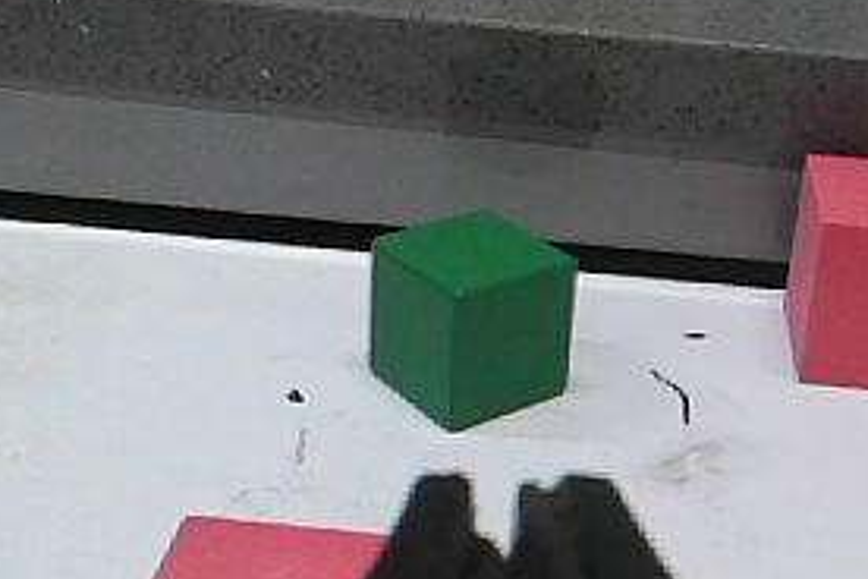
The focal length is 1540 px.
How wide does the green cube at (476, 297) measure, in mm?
roughly 64 mm
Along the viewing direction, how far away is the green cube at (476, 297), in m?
roughly 0.472 m
